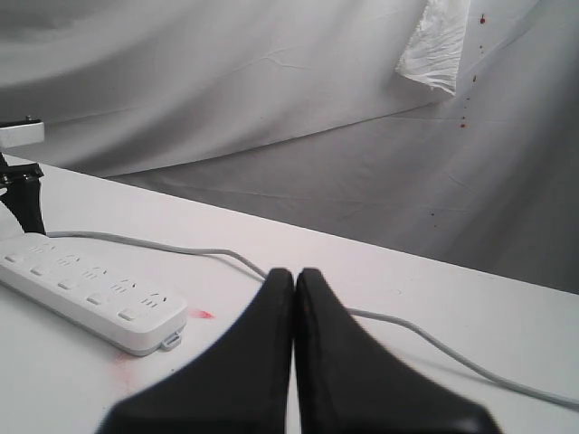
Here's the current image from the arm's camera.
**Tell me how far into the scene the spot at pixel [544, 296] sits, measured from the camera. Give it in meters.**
0.63

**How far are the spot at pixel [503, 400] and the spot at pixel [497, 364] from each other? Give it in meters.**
0.05

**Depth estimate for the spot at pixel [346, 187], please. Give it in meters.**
1.31

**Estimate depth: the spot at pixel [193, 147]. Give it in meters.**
1.35

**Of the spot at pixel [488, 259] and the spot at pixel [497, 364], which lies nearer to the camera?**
spot at pixel [497, 364]

